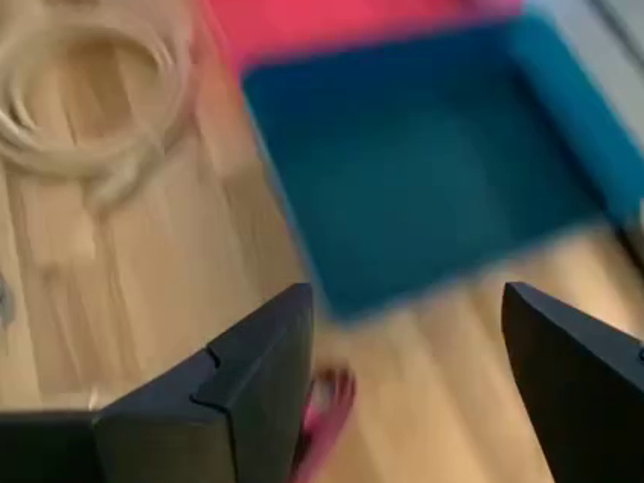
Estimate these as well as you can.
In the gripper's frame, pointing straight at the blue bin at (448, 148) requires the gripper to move down.
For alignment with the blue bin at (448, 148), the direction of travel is right.
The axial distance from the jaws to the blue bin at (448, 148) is 297 mm.
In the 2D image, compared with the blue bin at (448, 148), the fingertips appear lower.
